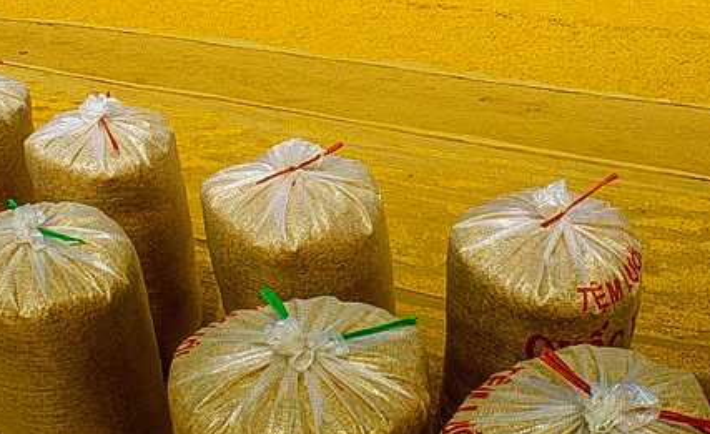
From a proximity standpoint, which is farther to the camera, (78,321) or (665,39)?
(665,39)

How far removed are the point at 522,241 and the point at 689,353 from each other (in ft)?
6.05

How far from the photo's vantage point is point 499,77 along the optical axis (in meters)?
7.17

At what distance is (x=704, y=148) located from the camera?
231 inches

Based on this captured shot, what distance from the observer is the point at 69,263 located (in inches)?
96.0

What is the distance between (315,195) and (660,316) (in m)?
2.13

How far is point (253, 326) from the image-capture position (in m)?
2.05

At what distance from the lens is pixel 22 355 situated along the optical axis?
2485mm

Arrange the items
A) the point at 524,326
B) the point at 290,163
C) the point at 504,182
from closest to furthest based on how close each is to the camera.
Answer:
the point at 524,326
the point at 290,163
the point at 504,182

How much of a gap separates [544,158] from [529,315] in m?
3.57

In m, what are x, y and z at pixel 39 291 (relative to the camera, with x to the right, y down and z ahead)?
(-0.87, 0.20, 2.40)

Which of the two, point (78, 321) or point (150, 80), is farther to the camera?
point (150, 80)

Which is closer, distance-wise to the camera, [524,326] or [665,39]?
[524,326]

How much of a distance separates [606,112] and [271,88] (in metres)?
2.74

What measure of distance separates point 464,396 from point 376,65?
17.3 feet

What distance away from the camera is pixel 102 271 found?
248cm

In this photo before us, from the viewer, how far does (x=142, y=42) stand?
28.4 feet

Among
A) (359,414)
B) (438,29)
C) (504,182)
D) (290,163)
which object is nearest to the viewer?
(359,414)

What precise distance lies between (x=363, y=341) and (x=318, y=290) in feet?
2.17

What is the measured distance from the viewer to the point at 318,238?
101 inches

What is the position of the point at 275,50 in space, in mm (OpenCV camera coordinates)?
(-771, -1613, 8083)

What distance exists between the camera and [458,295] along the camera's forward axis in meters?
2.43

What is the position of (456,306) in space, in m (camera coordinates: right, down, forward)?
(0.29, 0.25, 2.46)
